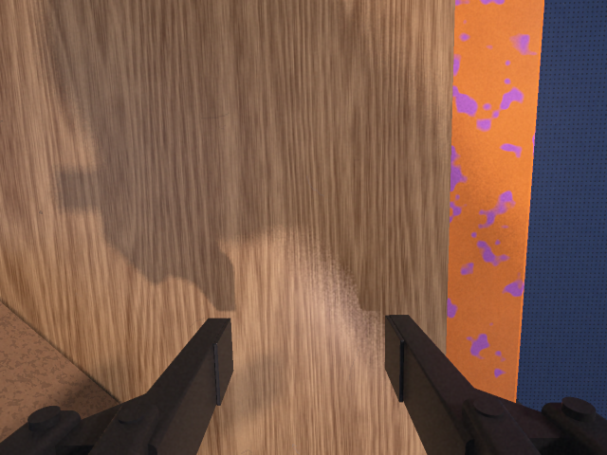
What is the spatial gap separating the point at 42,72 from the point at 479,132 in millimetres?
162

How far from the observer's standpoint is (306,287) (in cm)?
13.7

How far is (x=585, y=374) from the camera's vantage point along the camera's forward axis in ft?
2.515

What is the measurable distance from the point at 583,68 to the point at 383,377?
2.738ft

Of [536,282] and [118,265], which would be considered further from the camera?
[536,282]

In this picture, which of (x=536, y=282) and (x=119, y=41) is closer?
(x=119, y=41)

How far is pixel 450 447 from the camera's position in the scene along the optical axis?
0.062m

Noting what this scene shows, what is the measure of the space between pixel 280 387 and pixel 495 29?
156 millimetres

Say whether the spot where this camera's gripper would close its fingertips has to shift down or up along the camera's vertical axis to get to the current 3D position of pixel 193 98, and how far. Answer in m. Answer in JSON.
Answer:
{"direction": "up", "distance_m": 0.084}

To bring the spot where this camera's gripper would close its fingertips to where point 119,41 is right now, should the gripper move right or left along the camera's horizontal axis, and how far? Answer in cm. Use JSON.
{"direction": "left", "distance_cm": 6.8}

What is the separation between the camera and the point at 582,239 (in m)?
0.729

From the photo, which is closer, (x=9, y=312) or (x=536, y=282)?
(x=9, y=312)

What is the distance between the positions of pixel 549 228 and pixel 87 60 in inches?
33.13

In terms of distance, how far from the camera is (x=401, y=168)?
13.0 centimetres

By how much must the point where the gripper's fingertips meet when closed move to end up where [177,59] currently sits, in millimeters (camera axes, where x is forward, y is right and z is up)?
(18, -47, 97)

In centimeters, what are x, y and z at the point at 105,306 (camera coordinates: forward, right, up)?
(14.1, -7.9, -3.2)

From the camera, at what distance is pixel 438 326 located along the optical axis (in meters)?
0.137

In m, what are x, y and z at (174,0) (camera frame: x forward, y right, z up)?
(0.125, -0.046, 0.081)

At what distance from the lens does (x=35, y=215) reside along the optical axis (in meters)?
0.137

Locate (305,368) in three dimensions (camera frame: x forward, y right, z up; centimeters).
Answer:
(14.2, 0.1, -5.7)

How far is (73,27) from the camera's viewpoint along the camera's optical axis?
0.128 metres

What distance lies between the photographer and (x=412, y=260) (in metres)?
0.134

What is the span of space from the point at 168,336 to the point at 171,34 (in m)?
0.115

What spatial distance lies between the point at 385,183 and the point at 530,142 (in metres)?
0.054

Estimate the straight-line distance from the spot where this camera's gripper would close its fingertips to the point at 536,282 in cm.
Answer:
80.5
